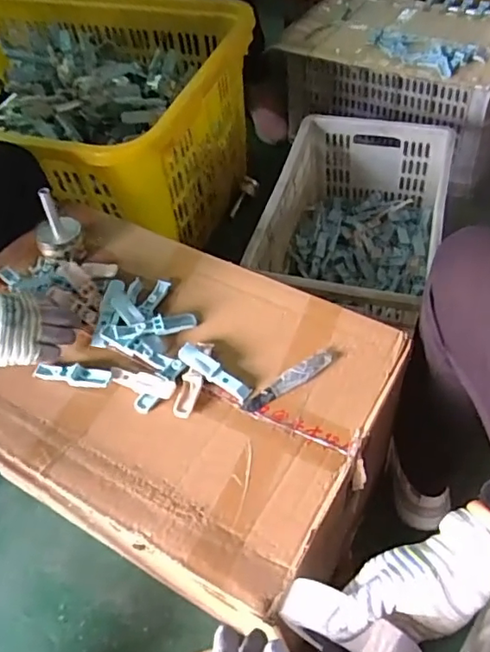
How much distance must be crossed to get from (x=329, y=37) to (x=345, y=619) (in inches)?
47.30

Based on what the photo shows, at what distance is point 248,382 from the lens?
65.6cm

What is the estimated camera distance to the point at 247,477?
587mm

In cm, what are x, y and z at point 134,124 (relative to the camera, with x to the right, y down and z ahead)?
(-20.8, -38.5, 106.4)

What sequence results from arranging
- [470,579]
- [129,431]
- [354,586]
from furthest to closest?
[129,431], [354,586], [470,579]

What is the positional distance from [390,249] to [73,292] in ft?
2.086

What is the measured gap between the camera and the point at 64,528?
90.3 cm

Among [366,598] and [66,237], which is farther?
[66,237]

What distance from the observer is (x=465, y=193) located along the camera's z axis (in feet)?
4.148

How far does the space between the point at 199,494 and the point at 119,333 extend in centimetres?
22.9

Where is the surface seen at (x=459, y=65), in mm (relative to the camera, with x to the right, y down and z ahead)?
(443, -538, 1088)

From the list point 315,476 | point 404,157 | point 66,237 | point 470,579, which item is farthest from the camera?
point 404,157

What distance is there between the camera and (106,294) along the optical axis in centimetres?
73.5

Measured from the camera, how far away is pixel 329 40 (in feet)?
4.012

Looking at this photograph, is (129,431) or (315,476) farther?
(129,431)

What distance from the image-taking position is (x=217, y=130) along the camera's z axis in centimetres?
121.8

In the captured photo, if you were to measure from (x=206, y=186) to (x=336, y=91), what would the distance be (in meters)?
0.401

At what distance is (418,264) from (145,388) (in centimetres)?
61.5

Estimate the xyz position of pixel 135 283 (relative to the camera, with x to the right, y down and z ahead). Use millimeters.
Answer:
(-147, -58, 760)

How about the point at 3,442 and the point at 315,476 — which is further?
the point at 3,442

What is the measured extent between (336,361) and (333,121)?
628 millimetres

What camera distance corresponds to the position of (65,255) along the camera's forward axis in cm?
79.0

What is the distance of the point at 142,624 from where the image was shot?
2.687ft
